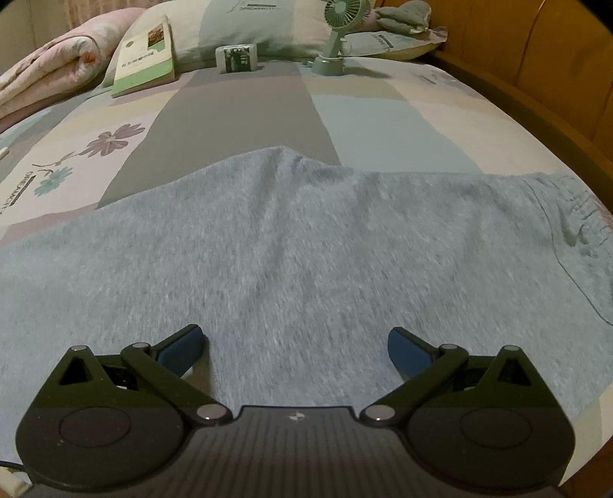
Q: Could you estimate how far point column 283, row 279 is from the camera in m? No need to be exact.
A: 0.16 meters
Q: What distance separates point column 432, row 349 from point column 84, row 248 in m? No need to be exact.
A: 0.23 meters
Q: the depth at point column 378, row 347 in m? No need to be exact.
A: 0.14 meters
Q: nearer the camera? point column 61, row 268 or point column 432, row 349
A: Point column 432, row 349
